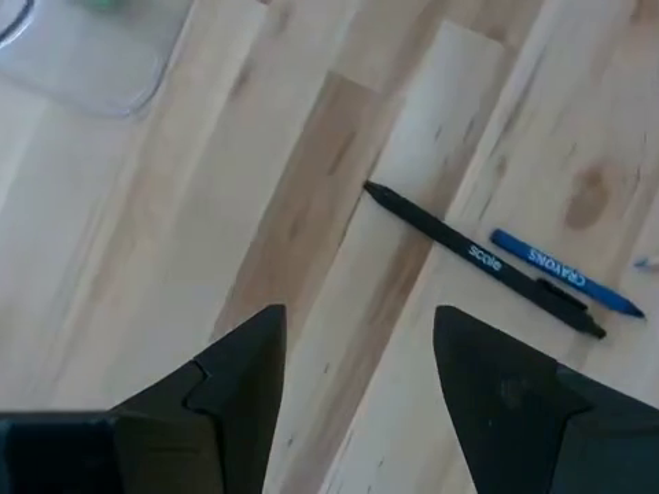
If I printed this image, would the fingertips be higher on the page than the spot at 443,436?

yes

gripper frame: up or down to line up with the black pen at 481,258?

down

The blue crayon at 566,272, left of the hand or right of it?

right

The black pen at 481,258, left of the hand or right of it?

right

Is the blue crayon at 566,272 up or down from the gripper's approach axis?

down

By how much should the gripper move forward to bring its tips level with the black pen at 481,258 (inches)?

4.5 in

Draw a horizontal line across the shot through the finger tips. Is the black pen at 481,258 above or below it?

above

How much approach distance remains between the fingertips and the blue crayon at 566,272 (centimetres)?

11.1 cm

